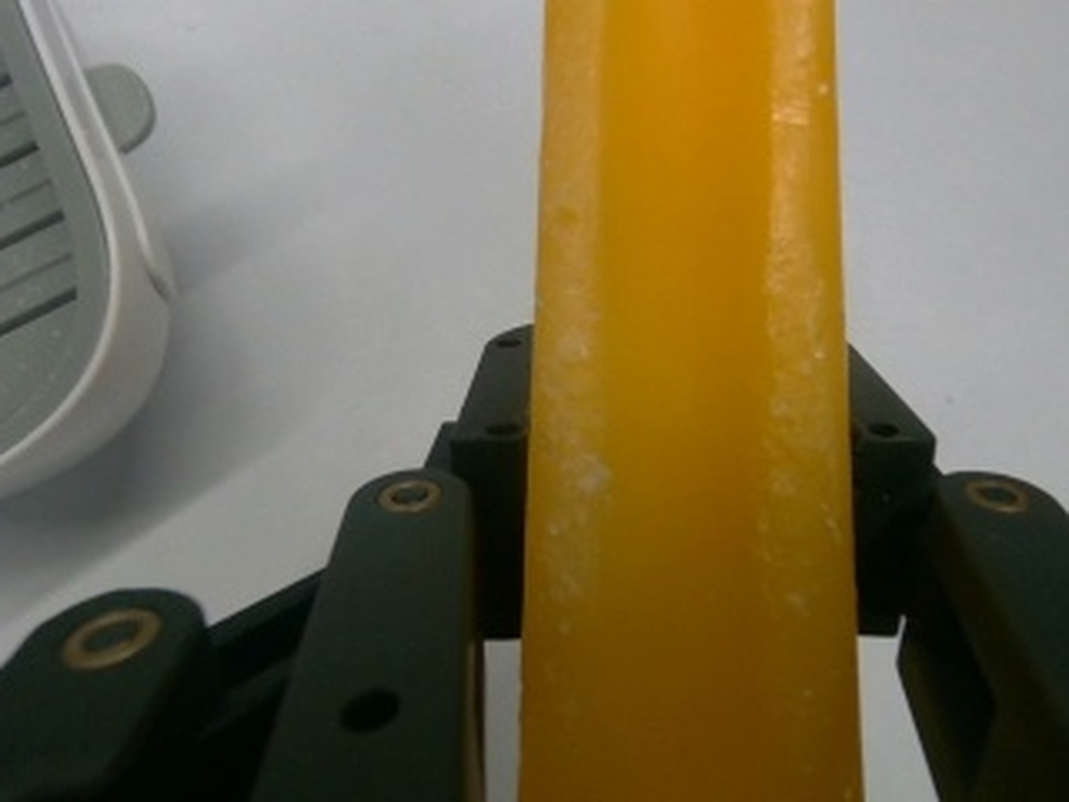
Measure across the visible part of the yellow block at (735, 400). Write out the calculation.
Real span ≈ 3.2 cm
Endpoints: (532, 400), (846, 400)
Span in pixels = 846 − 532 = 314 px
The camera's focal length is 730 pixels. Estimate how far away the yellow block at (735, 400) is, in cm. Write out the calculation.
Distance from the camera = focal length × real span / span in pixels = 730 × 3.2 / 314 = 7.4 cm
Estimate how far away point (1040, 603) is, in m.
0.06
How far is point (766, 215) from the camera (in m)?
0.07
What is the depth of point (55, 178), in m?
0.14
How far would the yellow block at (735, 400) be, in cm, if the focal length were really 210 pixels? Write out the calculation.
Distance from the camera = focal length × real span / span in pixels = 210 × 3.2 / 314 = 2.1 cm
